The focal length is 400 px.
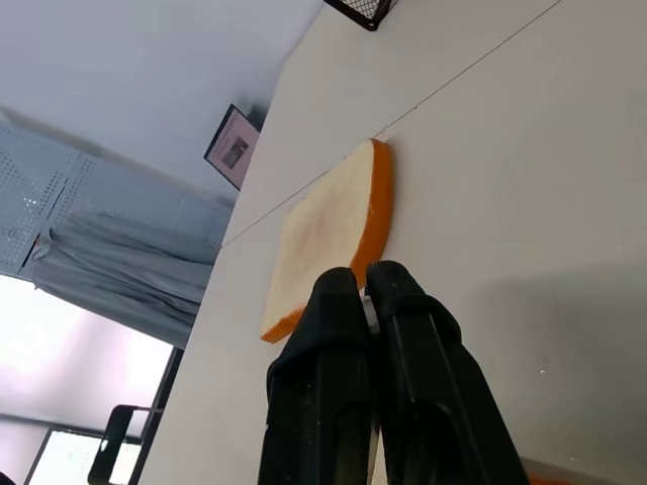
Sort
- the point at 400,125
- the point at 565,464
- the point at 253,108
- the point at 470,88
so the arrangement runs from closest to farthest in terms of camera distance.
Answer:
the point at 565,464
the point at 470,88
the point at 400,125
the point at 253,108

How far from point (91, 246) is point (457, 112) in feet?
3.949

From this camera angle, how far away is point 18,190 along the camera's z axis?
1165 mm

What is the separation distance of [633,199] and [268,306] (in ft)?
0.784

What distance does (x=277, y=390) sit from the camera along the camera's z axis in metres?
0.063

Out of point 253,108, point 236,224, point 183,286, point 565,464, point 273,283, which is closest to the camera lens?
point 565,464

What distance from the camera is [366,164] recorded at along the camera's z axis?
230mm

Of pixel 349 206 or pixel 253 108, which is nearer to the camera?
pixel 349 206

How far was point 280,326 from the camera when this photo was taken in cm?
26.8

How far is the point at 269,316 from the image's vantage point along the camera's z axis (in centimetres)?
29.0

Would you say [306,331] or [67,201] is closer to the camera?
[306,331]

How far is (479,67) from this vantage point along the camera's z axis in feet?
0.668

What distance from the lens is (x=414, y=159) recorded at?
22.3 cm

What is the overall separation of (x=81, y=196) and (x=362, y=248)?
1.275 m

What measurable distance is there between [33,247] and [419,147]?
128.5 cm

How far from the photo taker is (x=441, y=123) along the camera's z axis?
0.704 ft

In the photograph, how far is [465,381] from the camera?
0.062 metres

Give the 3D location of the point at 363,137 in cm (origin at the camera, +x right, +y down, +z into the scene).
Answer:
(3.3, -8.0, 30.6)

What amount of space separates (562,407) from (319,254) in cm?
16.1

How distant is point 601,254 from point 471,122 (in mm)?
101

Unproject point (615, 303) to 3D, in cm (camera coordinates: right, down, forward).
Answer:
(7.5, 1.5, 10.1)

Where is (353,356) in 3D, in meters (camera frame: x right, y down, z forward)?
(0.005, 0.017, 0.062)

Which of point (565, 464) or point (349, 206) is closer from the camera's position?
point (565, 464)
